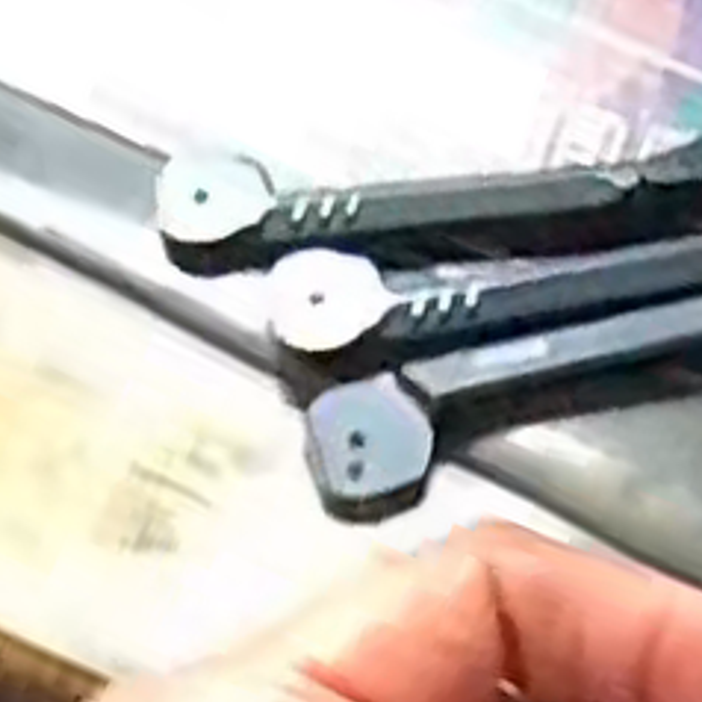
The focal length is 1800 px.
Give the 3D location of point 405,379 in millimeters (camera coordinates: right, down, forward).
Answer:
(8, 4, 259)

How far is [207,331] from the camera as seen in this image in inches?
10.62

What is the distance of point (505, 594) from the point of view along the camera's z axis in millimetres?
191

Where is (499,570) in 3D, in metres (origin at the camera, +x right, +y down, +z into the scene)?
(0.016, 0.023, 0.191)

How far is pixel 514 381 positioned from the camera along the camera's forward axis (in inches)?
10.21

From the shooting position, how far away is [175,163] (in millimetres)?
280

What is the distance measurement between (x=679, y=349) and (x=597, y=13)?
0.222 feet

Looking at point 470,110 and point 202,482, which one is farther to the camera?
point 470,110

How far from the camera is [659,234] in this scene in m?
0.270

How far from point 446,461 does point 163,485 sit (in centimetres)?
4.1

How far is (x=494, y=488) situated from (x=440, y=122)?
6.3 centimetres

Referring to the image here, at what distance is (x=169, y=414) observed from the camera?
0.265 metres

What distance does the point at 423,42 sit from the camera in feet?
0.976

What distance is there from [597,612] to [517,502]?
0.224ft

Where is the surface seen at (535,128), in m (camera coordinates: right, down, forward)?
(0.029, -0.035, 0.289)

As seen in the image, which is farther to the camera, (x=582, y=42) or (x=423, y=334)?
(x=582, y=42)

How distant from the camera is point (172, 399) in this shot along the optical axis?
266 mm

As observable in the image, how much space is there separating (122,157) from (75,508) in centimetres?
6.0

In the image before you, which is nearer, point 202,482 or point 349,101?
point 202,482

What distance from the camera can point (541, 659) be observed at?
7.54 inches
